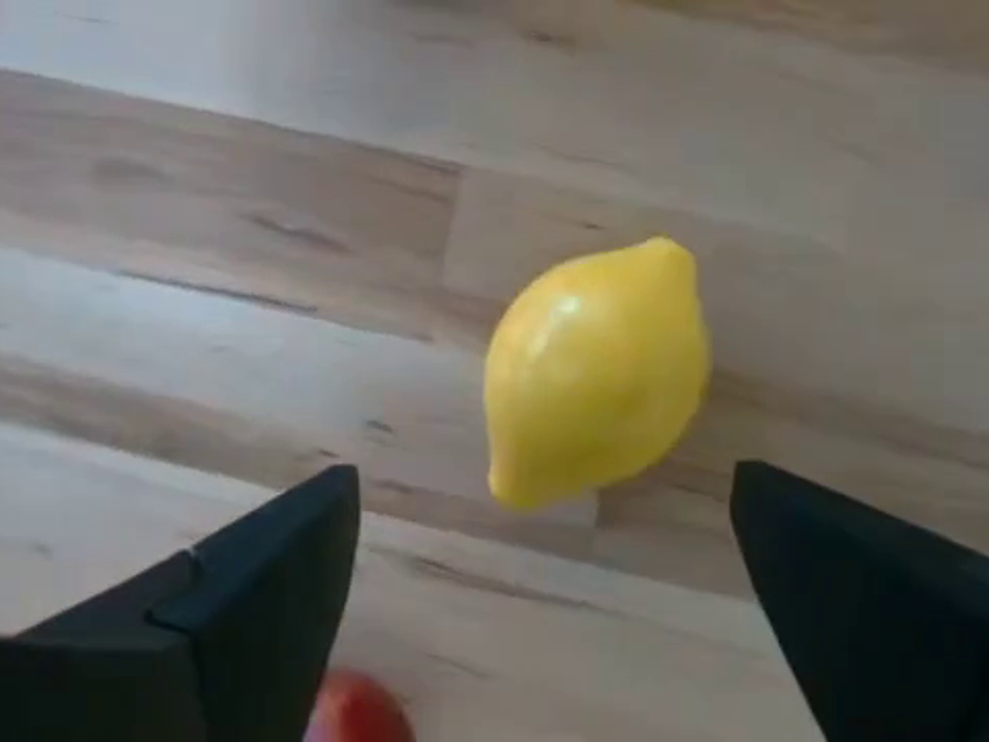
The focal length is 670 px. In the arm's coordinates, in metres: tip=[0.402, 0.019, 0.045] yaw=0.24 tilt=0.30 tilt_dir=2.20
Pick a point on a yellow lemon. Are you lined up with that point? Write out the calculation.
Yellow lemon: at (598, 353)
Where the gripper would land: (563, 452)
Offset right in the picture ≈ 0.007 m
Offset up in the picture ≈ 0.020 m
Picture right, in the arm's axes = (cos(yaw), sin(yaw)) = (cos(0.24), sin(0.24)) = (0.971, 0.238)
Picture up, in the arm's axes = (-sin(yaw), cos(yaw)) = (-0.238, 0.971)
Move = offset right · picture right + offset up · picture up = 0.007 · (0.971, 0.238) + 0.020 · (-0.238, 0.971) = (0.002, 0.021) m
New position = tip + move = (0.402, 0.019) + (0.002, 0.021) = (0.404, 0.040) m
Length of the move = √(0.002² + 0.021²) = 0.021 m
Lined up (within 0.02 m)? 0.021 ≥ 0.02, so no
